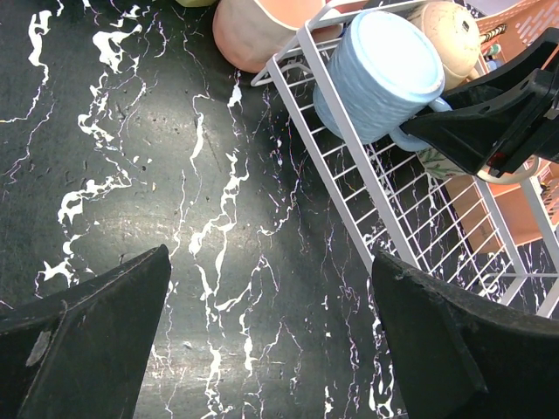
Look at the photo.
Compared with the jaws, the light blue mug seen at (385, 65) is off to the right.
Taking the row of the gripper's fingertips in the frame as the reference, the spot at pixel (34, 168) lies above it.
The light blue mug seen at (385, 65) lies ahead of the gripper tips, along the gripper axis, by 0.197 m.
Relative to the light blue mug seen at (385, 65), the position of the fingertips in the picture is lower.
